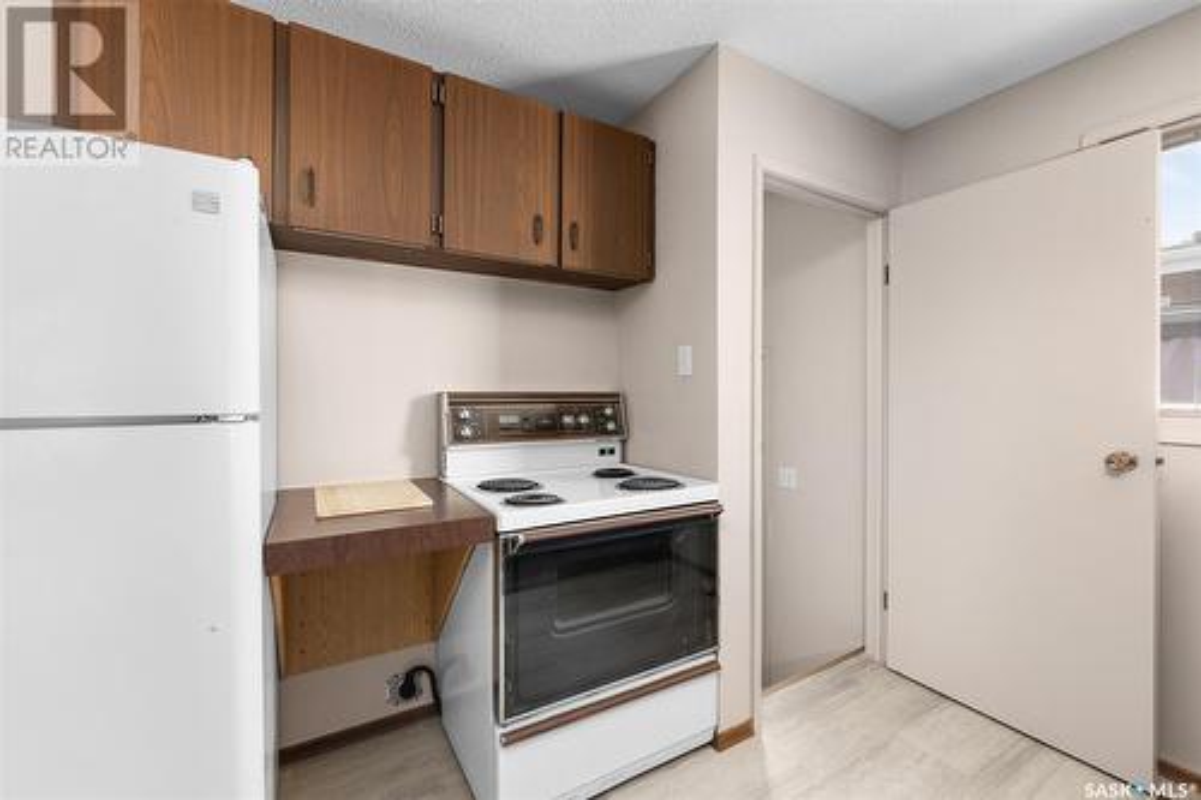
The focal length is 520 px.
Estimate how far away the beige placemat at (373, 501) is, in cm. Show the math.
Opposite edges: (314, 503), (425, 492)
Real size: about 34.1 cm
Size in pixels = sqrt((425 - 314)^2 + (503 - 492)^2) = 112 px
Depth = focal length * real size / size in pixels = 520 * 34.1 / 112 = 158.3 cm
